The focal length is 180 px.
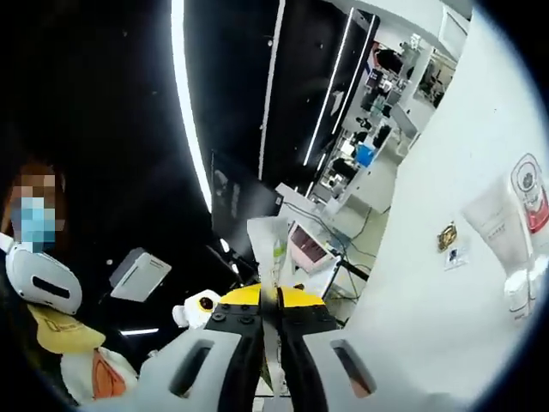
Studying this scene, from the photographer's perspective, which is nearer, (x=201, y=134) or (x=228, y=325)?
(x=228, y=325)

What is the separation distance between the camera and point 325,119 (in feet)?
16.612

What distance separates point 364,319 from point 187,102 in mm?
2009

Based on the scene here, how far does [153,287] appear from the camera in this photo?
2.378 metres

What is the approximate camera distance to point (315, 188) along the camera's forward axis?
5.966 meters

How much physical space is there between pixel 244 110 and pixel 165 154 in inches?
55.37

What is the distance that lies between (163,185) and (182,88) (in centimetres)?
133.9

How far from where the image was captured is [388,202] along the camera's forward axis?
8.352ft

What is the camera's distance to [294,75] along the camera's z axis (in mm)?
2817

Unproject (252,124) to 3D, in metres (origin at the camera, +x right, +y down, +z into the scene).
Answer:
(-0.341, -1.418, 2.929)

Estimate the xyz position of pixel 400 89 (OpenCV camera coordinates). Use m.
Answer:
(2.607, -2.372, 2.406)

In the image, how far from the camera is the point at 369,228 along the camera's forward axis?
3142mm

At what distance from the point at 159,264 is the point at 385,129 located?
383.1 centimetres

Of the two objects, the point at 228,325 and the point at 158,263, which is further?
the point at 158,263

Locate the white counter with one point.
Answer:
(429, 257)

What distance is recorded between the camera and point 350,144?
5267 millimetres

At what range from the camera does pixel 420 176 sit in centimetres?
56.0

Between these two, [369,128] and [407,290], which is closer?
[407,290]
